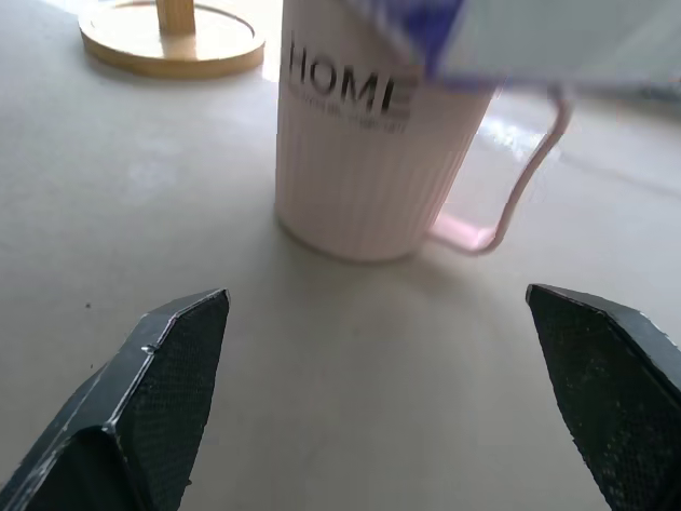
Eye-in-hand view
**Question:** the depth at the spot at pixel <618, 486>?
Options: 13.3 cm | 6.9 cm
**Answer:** 6.9 cm

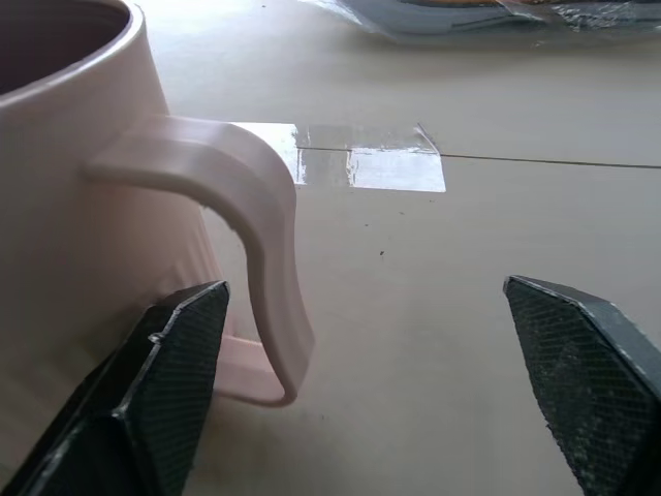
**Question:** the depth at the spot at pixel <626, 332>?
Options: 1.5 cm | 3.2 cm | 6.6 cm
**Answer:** 6.6 cm

